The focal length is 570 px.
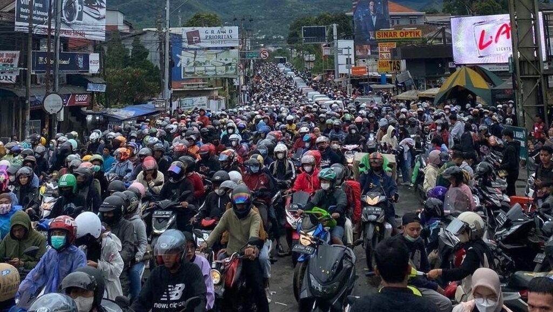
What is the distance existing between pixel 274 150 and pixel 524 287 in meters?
7.21

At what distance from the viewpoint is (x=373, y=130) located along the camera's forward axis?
1908cm

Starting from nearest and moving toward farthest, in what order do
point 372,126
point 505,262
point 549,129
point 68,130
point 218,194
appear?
1. point 505,262
2. point 218,194
3. point 549,129
4. point 372,126
5. point 68,130

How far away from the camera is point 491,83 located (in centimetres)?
2958

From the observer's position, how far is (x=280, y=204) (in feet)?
32.3

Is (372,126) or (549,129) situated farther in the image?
(372,126)

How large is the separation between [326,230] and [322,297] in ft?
4.31

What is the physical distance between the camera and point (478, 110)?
21750 mm

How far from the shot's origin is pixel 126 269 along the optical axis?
6.20m

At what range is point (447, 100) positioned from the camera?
29750mm

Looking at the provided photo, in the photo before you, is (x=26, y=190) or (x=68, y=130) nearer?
(x=26, y=190)

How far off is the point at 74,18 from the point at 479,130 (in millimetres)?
25091

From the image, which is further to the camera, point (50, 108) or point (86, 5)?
point (86, 5)

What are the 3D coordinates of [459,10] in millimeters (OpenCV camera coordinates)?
(22393, -17743, 70125)

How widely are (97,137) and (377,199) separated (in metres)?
9.70

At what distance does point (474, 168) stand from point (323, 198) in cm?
420

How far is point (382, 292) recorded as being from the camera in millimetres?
3119

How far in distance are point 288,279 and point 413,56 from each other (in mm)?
39646

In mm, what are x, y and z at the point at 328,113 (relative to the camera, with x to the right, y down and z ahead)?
(1892, -1545, 21062)

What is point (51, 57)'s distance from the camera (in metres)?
27.1

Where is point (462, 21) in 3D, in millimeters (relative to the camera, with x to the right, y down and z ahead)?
(10773, -7809, 33344)

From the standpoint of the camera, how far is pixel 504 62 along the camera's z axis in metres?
33.2

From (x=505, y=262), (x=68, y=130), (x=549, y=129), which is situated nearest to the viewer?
(x=505, y=262)
